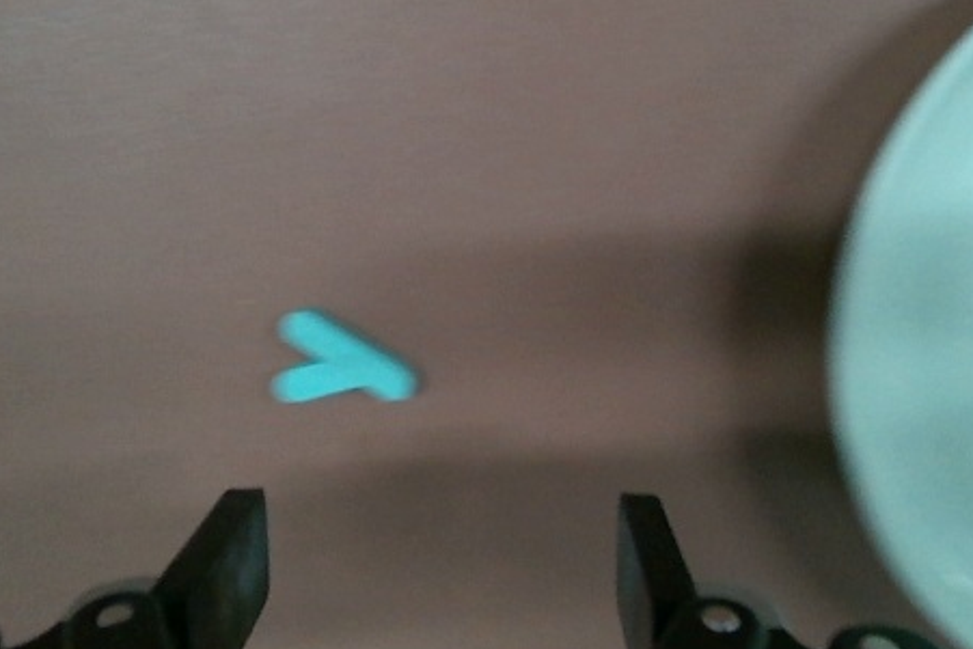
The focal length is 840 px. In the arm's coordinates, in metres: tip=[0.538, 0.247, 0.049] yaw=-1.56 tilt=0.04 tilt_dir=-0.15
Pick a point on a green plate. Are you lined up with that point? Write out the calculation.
Green plate: pixel (971, 356)
Spot straight below the gripper: (457, 438)
Gap right in the image ~ 0.132 m
Gap up in the image ~ 0.022 m
Image right, in the arm's axes = (cos(yaw), sin(yaw)) = (cos(-1.56), sin(-1.56)) = (0.011, -1.000)
Image up, in the arm's axes = (-sin(yaw), cos(yaw)) = (1.000, 0.011)
Move = gap right * image right + gap up * image up = 0.132 * (0.011, -1.000) + 0.022 * (1.000, 0.011) = (0.023, -0.132) m
Goal = tip + move = (0.538, 0.247) + (0.023, -0.132) = (0.561, 0.115) m
Length of the move = sqrt(0.023**2 + (-0.132)**2) = 0.134 m
Lined up (within 0.02 m)? 0.134 >= 0.02, so no
